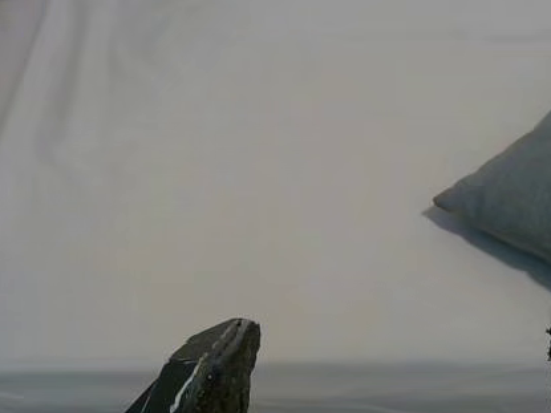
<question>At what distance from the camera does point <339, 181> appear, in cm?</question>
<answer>about 49.9 cm</answer>
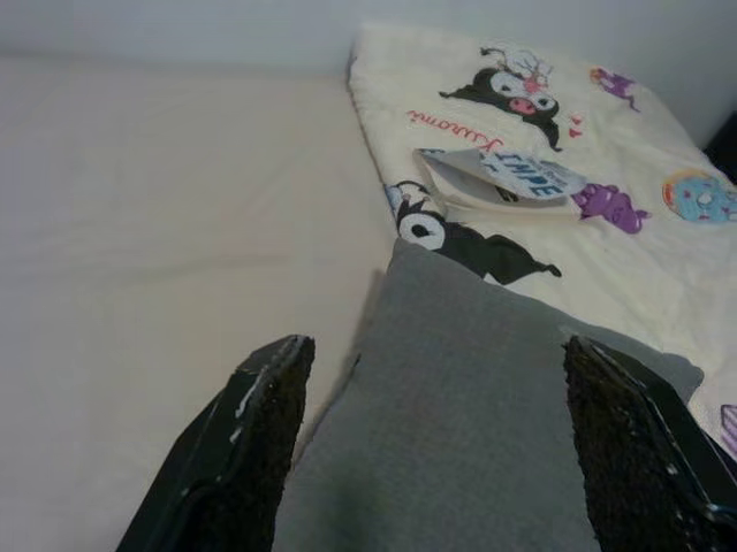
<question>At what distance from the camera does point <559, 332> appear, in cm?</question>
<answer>about 34.6 cm</answer>
